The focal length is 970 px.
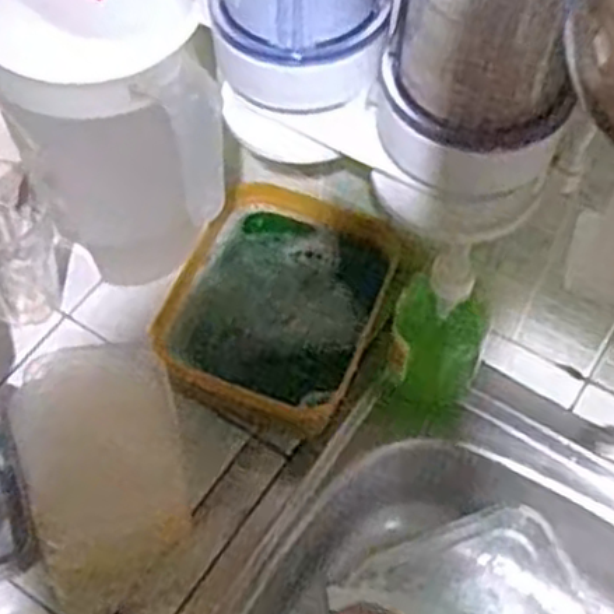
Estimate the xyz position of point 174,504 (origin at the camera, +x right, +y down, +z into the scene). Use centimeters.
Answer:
(-10.3, 15.2, 74.6)

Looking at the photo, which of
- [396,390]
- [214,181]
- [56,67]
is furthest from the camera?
[396,390]

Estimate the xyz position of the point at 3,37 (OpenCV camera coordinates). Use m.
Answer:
(-0.203, -0.180, 0.638)

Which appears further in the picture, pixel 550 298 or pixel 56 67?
pixel 550 298

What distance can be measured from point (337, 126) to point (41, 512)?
359mm

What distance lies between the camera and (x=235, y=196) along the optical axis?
83.6 centimetres

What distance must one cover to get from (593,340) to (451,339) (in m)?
0.115

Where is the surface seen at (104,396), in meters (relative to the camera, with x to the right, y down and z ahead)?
(-0.159, 0.070, 0.754)

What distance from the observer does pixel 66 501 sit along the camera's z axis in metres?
0.725

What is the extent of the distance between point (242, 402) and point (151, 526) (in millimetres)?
121

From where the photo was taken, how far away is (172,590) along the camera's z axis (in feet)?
2.362

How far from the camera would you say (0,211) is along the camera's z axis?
0.803m

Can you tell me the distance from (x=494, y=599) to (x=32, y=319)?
18.34 inches

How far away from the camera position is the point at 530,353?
0.825 metres

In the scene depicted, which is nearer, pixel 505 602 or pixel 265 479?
pixel 265 479

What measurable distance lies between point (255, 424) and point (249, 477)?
43 millimetres

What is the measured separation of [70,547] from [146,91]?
0.339m

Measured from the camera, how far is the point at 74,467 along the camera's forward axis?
0.735 m

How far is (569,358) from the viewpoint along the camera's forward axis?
80.9 centimetres

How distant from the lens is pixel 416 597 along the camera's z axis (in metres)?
0.857

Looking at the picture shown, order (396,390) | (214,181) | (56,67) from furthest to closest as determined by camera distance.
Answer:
(396,390) → (214,181) → (56,67)

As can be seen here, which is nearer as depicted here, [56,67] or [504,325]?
[56,67]

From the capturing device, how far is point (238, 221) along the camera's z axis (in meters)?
0.835
